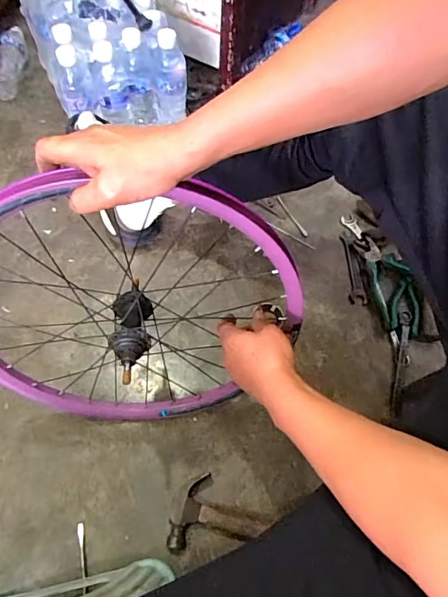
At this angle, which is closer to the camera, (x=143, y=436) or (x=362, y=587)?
(x=362, y=587)

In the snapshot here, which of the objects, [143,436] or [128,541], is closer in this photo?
[128,541]

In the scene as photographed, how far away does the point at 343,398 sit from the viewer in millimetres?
716

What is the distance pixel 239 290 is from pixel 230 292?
0.02 m

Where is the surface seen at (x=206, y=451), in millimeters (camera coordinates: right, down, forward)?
(-26, 231, 666)

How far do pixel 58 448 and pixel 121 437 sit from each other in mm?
96

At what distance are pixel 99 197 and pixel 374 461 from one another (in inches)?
11.77

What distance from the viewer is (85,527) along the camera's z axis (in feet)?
2.04

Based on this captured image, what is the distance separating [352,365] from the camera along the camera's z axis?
74.8 cm

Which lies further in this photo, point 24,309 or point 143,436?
point 24,309

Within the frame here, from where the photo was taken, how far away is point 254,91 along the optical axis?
338 millimetres

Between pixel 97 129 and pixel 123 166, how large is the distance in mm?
40

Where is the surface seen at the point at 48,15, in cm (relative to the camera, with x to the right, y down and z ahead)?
(-31.7, -50.9, 81.2)

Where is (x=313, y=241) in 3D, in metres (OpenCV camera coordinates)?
(0.173, -0.109, 0.872)

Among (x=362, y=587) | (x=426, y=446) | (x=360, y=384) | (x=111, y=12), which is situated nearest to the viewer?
(x=362, y=587)

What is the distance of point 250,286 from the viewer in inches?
32.34

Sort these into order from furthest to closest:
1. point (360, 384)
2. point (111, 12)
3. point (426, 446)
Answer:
point (111, 12), point (360, 384), point (426, 446)

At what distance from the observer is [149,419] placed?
2.251 ft

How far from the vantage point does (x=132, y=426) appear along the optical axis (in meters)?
0.68

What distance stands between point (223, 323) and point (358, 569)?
0.29 meters

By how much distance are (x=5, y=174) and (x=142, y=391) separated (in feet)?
1.79

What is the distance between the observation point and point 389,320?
786 millimetres

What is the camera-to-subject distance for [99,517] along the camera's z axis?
62.7cm
